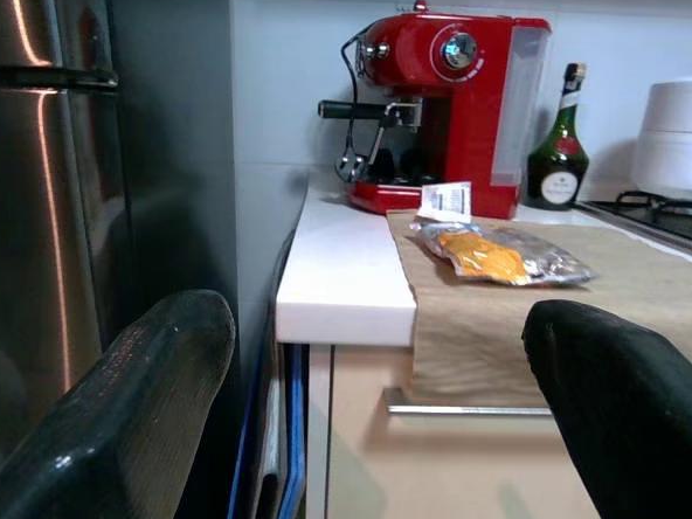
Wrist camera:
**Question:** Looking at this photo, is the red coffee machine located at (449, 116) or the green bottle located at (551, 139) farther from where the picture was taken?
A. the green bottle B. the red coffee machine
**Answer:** A

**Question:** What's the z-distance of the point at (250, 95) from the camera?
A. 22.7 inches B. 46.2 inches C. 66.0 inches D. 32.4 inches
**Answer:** D

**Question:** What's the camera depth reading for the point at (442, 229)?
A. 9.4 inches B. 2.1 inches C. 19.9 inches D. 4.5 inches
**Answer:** C

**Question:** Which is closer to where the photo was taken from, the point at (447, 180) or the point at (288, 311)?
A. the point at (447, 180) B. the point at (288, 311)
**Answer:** B

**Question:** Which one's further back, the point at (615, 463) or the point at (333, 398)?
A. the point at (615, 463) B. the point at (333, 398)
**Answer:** B

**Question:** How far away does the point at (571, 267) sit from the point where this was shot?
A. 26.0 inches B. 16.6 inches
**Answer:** B

